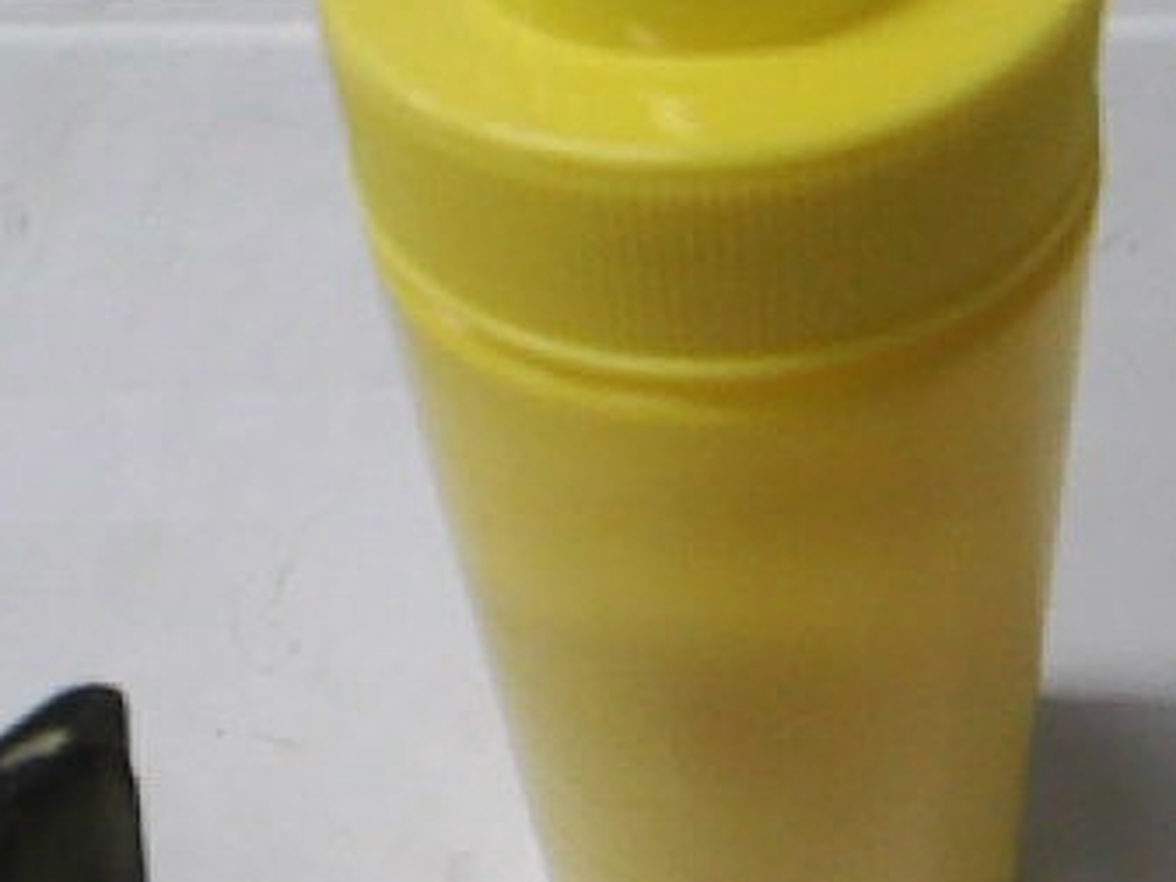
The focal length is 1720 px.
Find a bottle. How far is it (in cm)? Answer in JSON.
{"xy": [708, 5], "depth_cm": 11.3}
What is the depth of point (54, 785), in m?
0.098
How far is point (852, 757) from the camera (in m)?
0.166
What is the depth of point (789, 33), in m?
0.115
